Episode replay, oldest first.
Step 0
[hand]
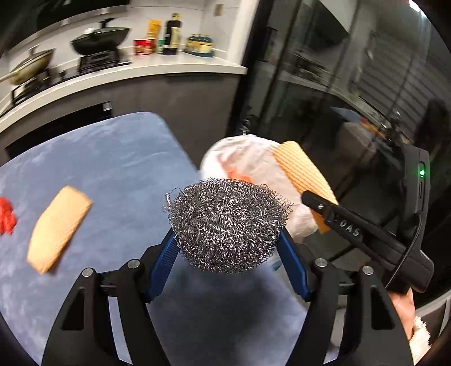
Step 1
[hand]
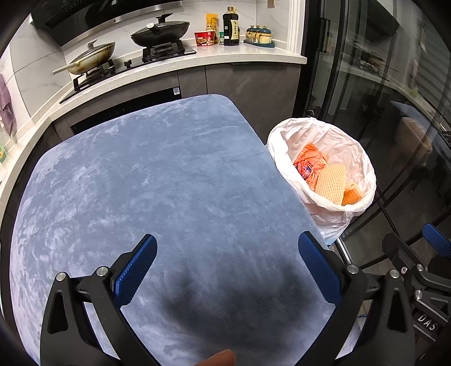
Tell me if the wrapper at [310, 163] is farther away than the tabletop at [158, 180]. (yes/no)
Yes.
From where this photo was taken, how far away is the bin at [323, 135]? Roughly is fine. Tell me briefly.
Its depth is about 38cm.
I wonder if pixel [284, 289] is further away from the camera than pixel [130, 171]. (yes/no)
No.
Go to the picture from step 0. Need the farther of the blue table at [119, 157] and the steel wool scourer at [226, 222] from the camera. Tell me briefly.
The farther one is the blue table.
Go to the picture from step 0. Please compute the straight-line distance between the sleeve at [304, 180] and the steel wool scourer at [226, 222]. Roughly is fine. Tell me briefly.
14cm or so.
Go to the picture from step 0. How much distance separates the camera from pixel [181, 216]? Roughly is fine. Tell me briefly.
I'd estimate 11cm.
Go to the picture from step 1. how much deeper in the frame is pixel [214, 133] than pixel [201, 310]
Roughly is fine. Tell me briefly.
Estimated 18cm.
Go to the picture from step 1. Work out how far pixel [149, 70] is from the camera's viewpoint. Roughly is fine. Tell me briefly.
It's about 54cm away.
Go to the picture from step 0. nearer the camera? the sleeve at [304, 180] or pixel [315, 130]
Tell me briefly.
The sleeve at [304, 180] is closer to the camera.
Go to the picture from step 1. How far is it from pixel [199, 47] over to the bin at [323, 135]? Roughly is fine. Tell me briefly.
That's roughly 85cm.
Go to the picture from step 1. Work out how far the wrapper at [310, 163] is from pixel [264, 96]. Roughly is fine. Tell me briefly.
Close to 60cm.
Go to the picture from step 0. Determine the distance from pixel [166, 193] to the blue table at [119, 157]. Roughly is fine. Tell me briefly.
~12cm
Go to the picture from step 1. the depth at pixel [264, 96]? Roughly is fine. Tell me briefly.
It's 80cm away.
